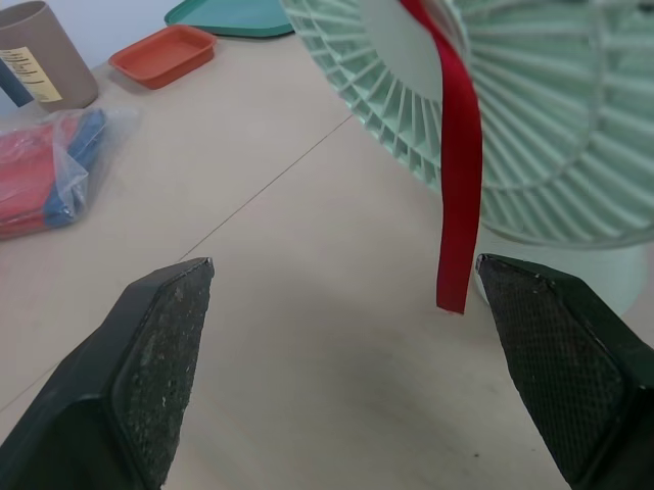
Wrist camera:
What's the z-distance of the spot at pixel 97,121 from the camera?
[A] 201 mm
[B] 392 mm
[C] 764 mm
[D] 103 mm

[B]

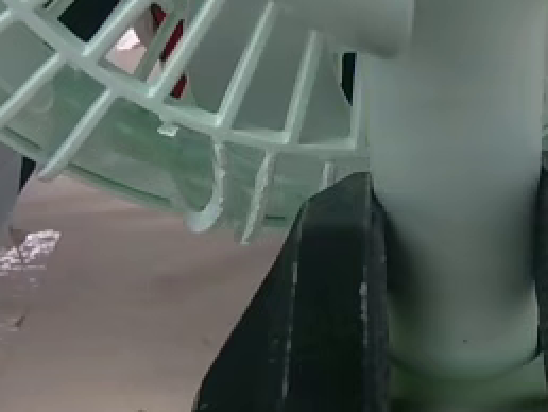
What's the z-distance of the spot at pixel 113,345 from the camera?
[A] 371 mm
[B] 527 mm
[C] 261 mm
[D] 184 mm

[C]

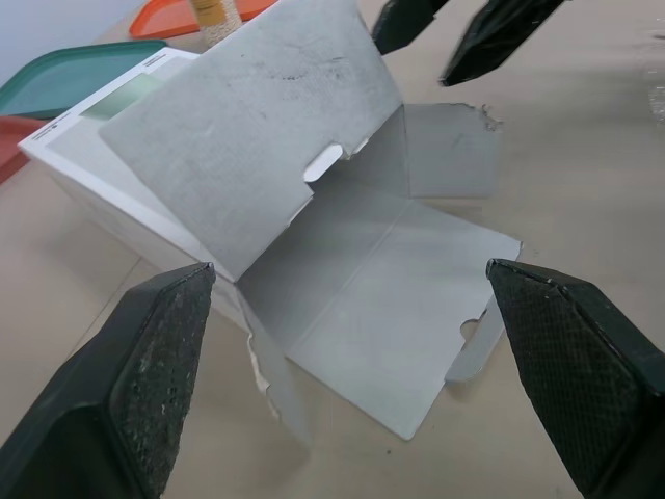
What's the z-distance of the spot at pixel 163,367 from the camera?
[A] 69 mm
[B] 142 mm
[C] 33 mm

[A]

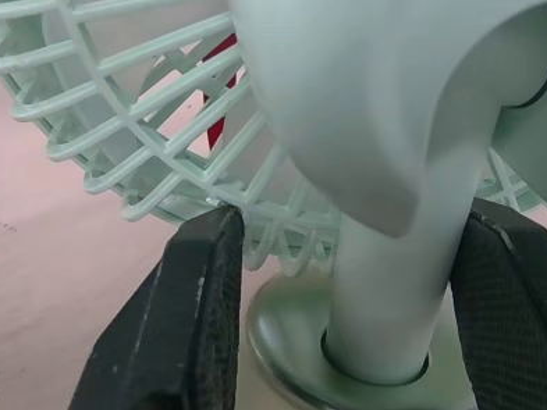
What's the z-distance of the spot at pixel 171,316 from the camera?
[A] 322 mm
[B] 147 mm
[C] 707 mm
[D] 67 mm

[D]

